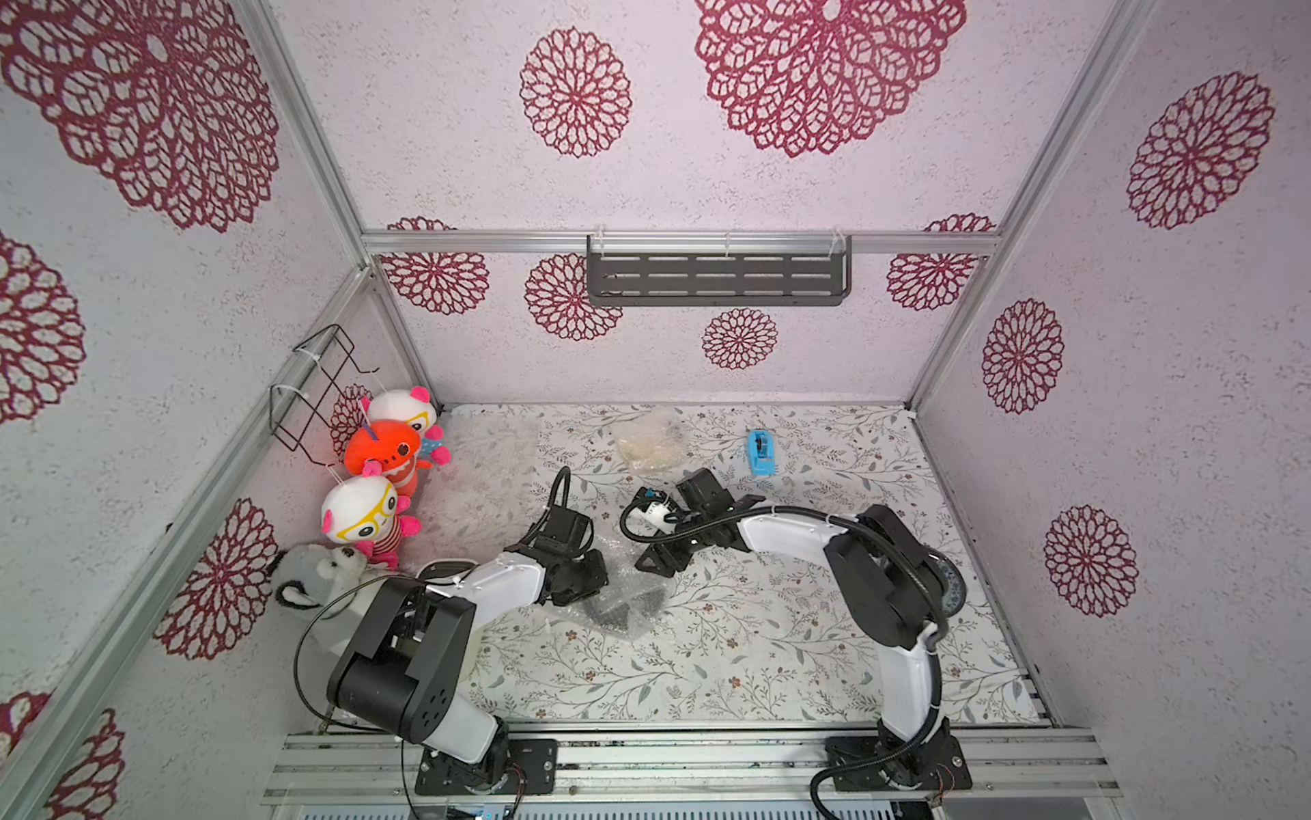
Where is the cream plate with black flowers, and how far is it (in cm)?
(649, 439), 111.7 cm
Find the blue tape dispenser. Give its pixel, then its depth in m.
(762, 445), 1.107 m
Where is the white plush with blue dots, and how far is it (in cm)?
(414, 407), 95.9 cm
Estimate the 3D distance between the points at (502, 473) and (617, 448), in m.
0.26
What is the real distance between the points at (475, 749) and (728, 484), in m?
0.68
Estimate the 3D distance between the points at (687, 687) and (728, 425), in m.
0.60
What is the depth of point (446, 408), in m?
1.26
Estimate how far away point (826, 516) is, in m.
0.59
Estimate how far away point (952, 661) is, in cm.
85.8
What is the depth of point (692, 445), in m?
1.17
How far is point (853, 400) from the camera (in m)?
1.29
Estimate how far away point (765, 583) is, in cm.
95.0
